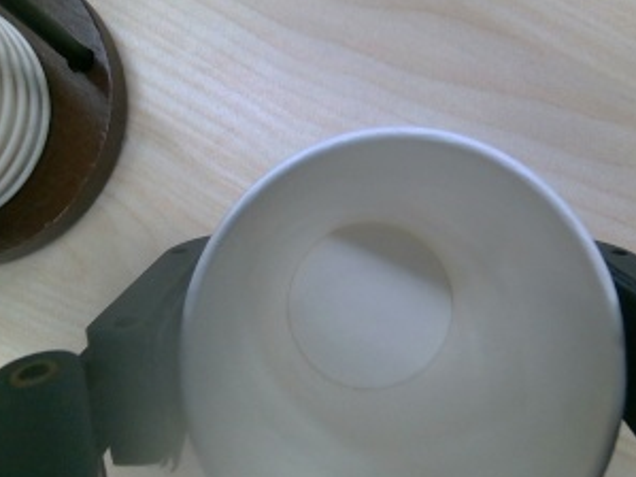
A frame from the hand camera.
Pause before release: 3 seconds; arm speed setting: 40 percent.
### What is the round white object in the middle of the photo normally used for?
Holding drinks

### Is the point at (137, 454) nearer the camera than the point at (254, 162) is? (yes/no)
Yes.

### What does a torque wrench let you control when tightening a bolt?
It lets you control how much turning force is applied to the bolt.

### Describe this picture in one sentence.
A plain white cup, seen from above, sits between dark gripper jaws over a pale wood-grain surface, with a dark brown round holder of white ridged items at the top left.

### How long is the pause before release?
The pause before release is 3 seconds.

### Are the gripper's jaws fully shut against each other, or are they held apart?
The jaws are held apart, with an object between them.

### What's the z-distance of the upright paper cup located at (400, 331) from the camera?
14 centimetres.

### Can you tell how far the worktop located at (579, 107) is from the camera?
15 centimetres.

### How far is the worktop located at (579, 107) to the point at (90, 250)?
17 centimetres.

